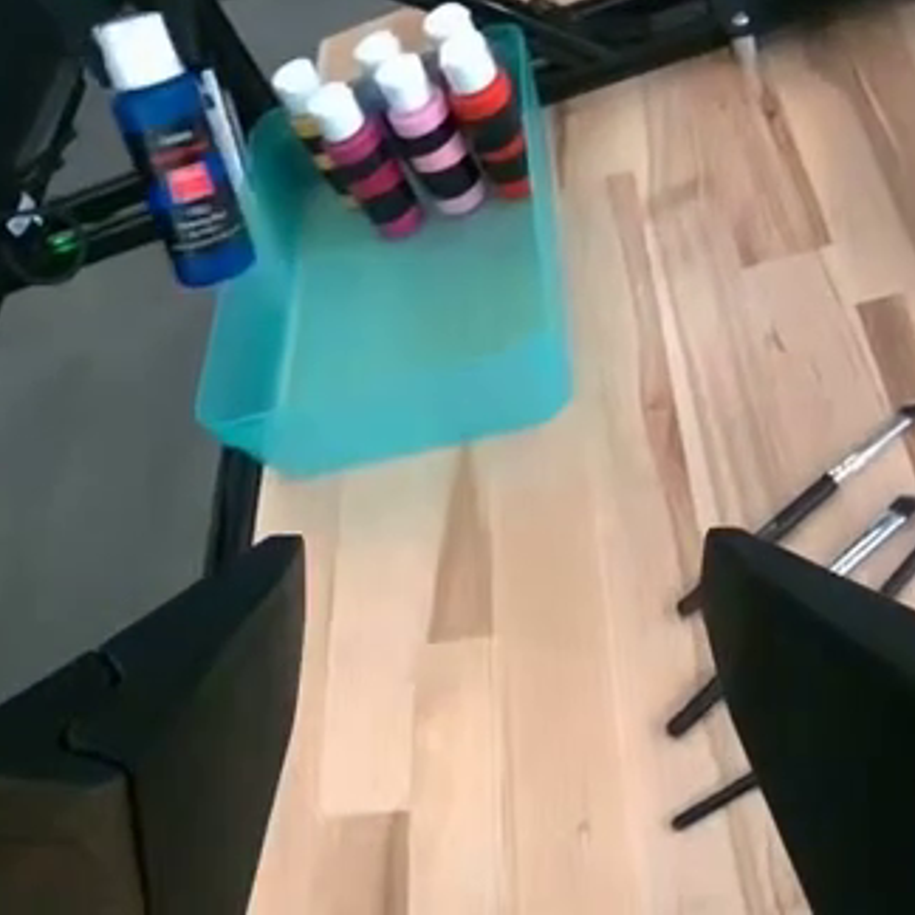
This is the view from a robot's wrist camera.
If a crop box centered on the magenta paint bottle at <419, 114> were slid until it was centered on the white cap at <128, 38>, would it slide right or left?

left

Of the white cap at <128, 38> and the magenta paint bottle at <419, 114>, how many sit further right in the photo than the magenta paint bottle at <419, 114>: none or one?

none

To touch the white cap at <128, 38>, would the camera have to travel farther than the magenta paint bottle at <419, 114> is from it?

no

